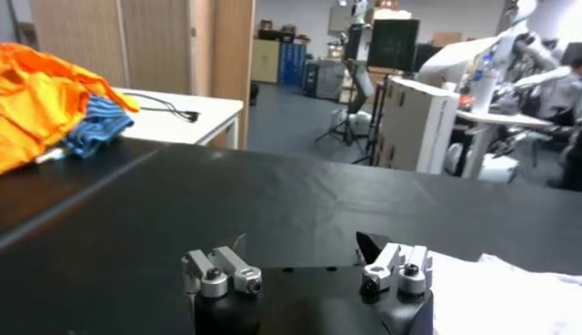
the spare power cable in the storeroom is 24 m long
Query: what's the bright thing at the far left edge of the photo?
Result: a crumpled orange cloth or garment
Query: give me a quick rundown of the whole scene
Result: A dark table fills the foreground, with two metal gripper parts at the bottom edge, a white sheet or cloth at the lower right and crumpled orange and blue fabric on the left. Behind it is a cluttered lab-like room with a white table, wooden panels, a white cabinet, a tripod stand and assorted equipment.
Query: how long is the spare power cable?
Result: The spare power cable is 24 m long.
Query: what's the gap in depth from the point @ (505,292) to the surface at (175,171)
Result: around 23.3 cm
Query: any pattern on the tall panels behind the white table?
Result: wood grain
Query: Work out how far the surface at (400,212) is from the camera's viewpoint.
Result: around 45.9 cm
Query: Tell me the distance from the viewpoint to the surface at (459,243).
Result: around 39.6 cm
